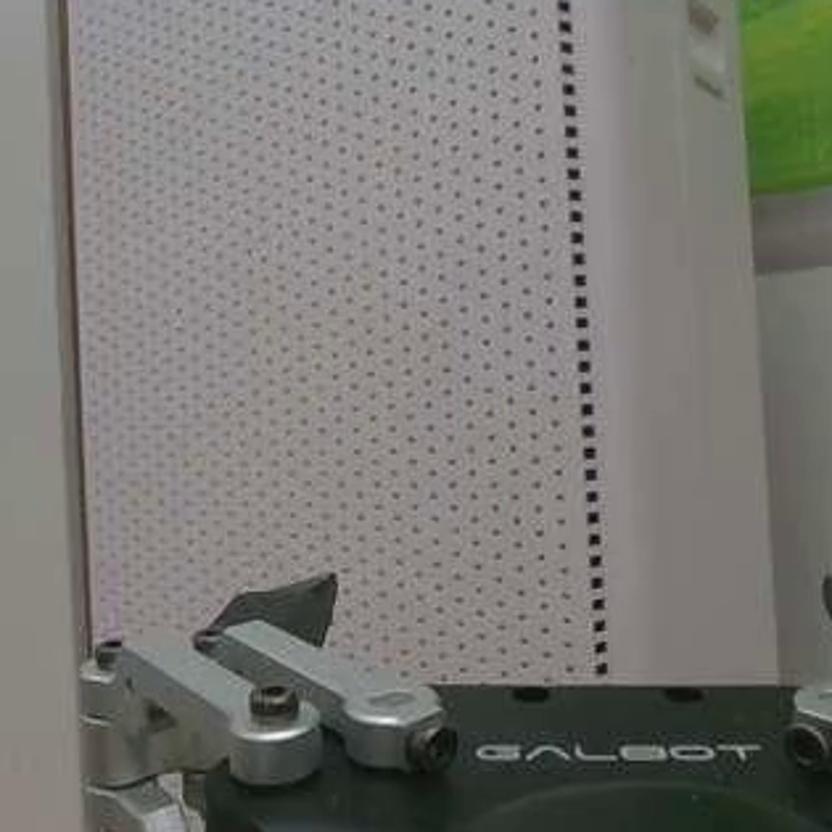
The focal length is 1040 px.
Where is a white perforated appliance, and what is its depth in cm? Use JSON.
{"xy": [413, 199], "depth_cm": 73.4}
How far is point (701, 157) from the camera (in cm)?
80.5
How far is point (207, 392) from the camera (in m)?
0.847
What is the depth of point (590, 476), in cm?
67.7
